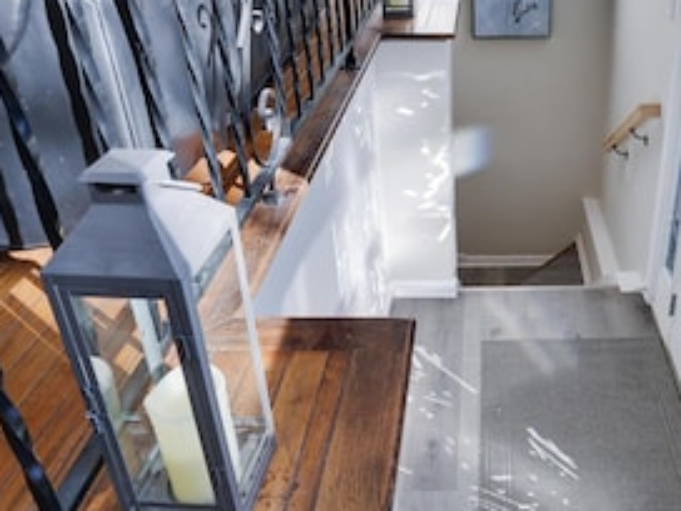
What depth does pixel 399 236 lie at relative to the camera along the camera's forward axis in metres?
3.48

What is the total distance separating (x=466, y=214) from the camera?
5148 millimetres

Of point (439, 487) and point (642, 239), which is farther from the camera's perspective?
point (642, 239)

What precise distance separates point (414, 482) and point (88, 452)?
1839 millimetres

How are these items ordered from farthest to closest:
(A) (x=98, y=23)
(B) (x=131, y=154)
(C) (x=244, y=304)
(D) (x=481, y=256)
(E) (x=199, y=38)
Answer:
1. (D) (x=481, y=256)
2. (E) (x=199, y=38)
3. (A) (x=98, y=23)
4. (C) (x=244, y=304)
5. (B) (x=131, y=154)

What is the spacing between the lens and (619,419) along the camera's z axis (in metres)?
2.63

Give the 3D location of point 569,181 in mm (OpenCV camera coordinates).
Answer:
(1704, -544, 4863)

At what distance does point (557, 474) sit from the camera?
251 cm

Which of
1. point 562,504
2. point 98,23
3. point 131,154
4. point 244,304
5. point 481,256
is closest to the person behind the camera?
point 131,154

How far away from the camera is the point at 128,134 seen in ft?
4.22

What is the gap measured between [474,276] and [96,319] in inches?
182

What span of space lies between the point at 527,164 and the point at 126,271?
4.48 meters

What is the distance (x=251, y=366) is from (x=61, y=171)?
65 centimetres

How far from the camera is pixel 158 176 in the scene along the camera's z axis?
723 millimetres

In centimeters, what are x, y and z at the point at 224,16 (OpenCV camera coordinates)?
(-21, -45, 134)

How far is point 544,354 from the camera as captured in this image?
9.93 ft

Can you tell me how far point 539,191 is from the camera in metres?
4.95

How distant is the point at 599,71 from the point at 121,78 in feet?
13.0

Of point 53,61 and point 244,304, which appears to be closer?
point 244,304

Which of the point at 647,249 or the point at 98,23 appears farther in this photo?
the point at 647,249

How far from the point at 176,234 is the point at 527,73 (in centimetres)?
428

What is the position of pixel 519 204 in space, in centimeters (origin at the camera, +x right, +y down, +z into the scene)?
(136, -39, 502)

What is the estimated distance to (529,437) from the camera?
266 centimetres
